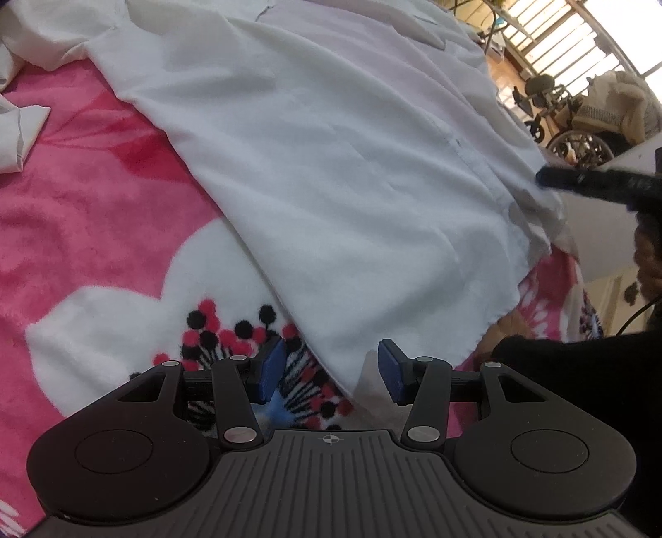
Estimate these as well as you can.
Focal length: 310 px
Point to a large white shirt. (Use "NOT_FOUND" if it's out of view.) 352,174
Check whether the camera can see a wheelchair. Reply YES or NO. YES
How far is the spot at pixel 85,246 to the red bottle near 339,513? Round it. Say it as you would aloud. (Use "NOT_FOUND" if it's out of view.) NOT_FOUND
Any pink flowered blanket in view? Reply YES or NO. YES
